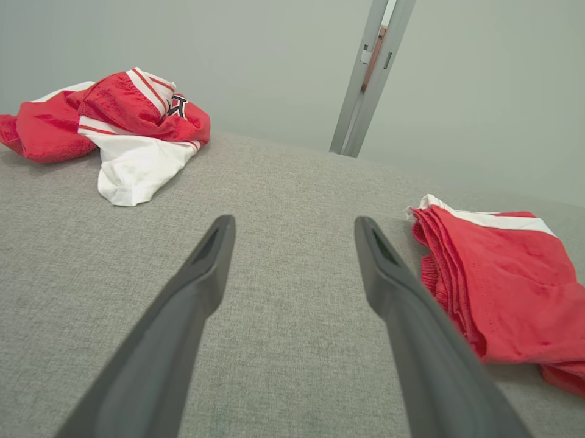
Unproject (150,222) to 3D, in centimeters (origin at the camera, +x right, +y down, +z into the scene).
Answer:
(-12.1, 0.3, 24.9)

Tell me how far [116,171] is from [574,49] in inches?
36.87

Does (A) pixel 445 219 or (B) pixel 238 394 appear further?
(A) pixel 445 219

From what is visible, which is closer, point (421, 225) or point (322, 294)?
point (322, 294)

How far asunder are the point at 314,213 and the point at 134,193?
0.170 m

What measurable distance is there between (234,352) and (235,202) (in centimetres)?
14.8

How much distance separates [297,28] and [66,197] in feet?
1.898

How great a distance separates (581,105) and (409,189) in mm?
677

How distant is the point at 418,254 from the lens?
0.934 ft

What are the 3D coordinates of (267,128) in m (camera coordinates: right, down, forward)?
(-0.065, -0.234, 0.755)

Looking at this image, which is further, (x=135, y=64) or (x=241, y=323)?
(x=135, y=64)

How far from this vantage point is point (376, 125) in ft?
2.430

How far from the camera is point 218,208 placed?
0.279 metres

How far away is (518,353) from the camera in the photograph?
18.3 centimetres

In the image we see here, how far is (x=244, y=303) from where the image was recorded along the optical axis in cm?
20.9

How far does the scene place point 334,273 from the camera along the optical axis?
0.246 meters

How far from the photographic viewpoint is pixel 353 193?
0.354 meters

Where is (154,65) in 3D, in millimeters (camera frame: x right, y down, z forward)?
(-320, -358, 661)

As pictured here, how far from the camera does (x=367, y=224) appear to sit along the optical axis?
0.100 meters

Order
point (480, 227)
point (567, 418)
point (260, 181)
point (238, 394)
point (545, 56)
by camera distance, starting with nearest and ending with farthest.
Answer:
point (238, 394), point (567, 418), point (480, 227), point (260, 181), point (545, 56)

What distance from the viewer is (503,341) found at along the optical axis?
185 millimetres

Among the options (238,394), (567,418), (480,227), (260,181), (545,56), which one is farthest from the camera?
(545,56)

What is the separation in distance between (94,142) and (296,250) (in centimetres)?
22.0
